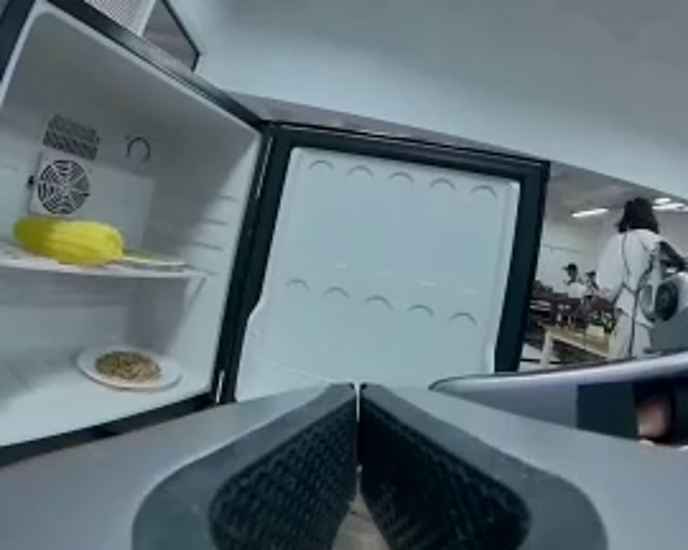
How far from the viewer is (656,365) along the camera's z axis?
0.327 feet

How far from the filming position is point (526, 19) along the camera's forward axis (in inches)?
98.64

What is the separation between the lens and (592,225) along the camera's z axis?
3.715 metres

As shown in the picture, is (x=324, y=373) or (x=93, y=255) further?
(x=324, y=373)

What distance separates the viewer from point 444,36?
8.358ft

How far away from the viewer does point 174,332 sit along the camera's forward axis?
0.606 metres

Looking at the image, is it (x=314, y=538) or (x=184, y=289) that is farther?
(x=184, y=289)

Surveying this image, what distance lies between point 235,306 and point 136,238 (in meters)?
0.230

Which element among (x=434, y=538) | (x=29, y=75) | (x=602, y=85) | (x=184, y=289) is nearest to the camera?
(x=434, y=538)

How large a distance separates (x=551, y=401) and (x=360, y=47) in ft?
9.936

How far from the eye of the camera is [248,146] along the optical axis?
0.560 metres

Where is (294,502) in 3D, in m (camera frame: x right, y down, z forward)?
(-0.012, 0.054, 0.088)

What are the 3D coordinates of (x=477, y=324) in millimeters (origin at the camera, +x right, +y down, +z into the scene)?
(178, 70, 507)

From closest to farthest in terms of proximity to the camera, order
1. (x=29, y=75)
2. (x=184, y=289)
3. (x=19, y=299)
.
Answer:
(x=29, y=75) < (x=19, y=299) < (x=184, y=289)

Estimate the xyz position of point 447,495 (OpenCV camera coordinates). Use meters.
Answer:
(0.022, 0.049, 0.080)

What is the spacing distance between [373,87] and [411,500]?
289.4 cm

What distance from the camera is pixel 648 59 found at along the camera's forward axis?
2506 millimetres

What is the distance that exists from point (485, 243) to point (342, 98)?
8.076 feet

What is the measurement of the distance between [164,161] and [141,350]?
0.324 metres

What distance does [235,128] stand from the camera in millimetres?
529

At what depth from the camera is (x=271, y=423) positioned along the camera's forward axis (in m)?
0.092

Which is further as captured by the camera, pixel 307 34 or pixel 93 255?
pixel 307 34

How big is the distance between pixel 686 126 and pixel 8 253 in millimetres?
4253
